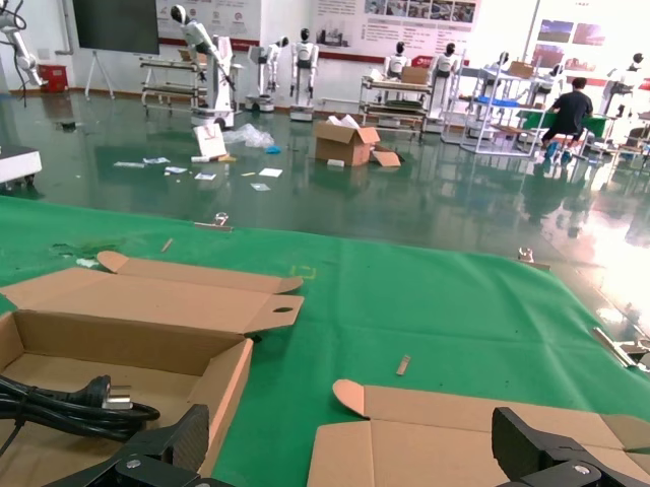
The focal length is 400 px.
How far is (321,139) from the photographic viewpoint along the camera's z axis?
4.106m

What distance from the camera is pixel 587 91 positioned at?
489.4cm

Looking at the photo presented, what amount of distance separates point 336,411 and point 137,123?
528.2 cm

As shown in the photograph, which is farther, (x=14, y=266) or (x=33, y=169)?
(x=33, y=169)

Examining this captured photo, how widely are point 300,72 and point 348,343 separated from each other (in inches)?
236.19

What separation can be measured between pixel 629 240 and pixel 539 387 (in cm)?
331.2

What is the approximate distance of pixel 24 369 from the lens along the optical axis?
385 millimetres

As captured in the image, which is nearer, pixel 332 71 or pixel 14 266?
pixel 14 266

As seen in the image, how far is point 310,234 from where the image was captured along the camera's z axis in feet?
2.446

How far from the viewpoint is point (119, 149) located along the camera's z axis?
385.7 cm

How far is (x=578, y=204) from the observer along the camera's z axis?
3.668 m

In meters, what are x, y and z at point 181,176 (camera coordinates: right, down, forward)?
(-1.243, -0.599, 3.384)

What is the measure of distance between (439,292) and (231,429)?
0.368m

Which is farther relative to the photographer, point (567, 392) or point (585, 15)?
point (585, 15)

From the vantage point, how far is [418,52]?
550.7 cm

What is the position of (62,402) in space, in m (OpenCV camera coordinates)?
(-0.205, 0.121, 0.305)

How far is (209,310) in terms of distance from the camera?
17.60 inches
